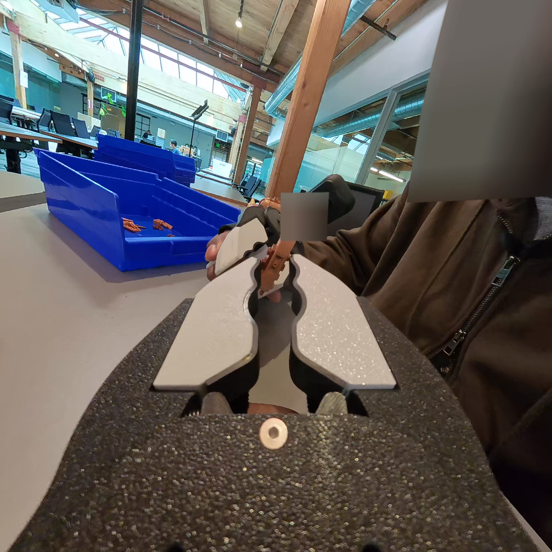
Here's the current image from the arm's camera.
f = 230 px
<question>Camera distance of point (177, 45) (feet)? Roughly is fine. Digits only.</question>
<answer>15</answer>
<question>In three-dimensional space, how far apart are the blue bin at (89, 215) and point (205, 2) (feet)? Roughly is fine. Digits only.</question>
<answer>18</answer>
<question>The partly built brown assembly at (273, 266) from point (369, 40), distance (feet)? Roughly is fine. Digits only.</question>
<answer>16</answer>
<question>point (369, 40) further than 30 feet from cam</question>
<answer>no</answer>
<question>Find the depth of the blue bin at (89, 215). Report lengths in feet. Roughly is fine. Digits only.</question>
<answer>1</answer>
